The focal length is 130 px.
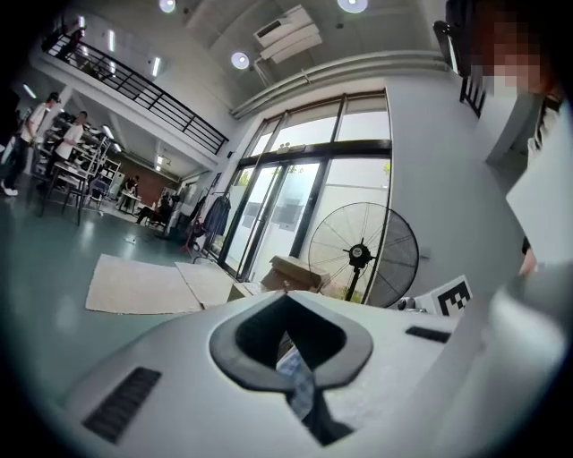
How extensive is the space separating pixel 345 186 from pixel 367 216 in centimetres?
97.4

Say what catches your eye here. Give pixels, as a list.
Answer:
- cloth [296,377]

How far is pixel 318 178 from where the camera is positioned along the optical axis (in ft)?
6.473

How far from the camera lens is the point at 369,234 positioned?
0.903 meters

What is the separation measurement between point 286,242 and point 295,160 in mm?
1519

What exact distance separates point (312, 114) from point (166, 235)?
4696 mm

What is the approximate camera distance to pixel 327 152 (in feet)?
6.469

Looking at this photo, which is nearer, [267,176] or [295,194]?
[295,194]

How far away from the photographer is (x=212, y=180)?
11.440 ft

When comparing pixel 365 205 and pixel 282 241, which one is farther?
pixel 282 241

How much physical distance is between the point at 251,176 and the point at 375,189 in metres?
2.423

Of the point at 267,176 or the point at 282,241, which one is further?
the point at 267,176

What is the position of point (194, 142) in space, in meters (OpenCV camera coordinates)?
(-2.551, -2.321, 2.991)

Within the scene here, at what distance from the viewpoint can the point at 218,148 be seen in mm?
3843

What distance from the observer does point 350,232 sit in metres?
0.980

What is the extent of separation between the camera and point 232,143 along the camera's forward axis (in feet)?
12.027

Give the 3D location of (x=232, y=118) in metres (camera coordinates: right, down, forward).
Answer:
(-1.905, -3.795, 3.845)

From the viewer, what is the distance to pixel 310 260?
3.597 ft
